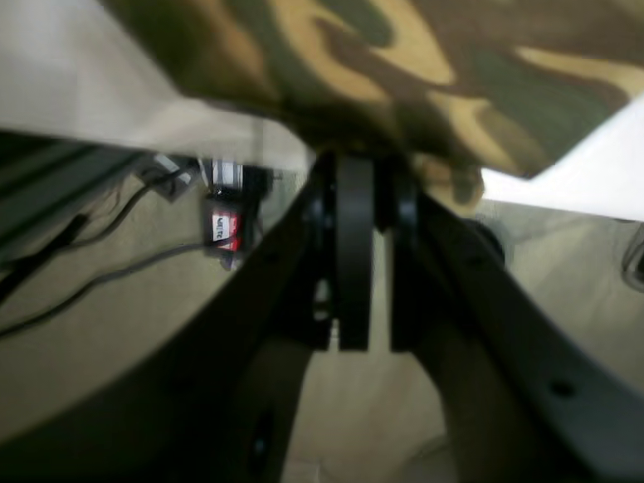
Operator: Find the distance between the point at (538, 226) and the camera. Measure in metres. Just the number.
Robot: 0.903
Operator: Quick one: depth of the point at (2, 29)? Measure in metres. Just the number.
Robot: 0.140
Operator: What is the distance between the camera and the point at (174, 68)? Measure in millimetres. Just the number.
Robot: 140
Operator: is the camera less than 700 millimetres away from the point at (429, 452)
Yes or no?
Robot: No
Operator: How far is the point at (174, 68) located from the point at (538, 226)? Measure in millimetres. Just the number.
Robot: 908
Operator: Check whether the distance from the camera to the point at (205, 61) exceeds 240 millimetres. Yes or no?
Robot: No
